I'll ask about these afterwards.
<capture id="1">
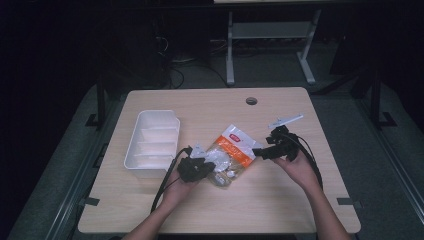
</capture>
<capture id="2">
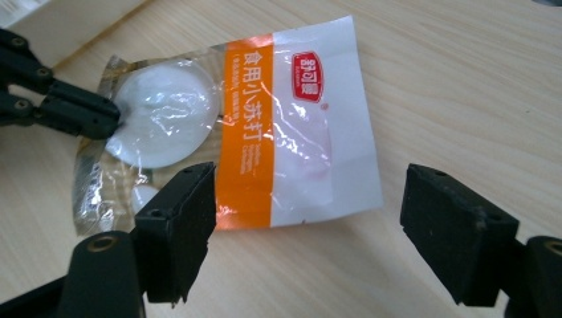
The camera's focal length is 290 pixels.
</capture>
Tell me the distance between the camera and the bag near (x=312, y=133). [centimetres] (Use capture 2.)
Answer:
18.2
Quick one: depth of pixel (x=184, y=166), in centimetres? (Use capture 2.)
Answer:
19.2
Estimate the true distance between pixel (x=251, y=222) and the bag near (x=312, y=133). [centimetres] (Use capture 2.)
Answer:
6.7
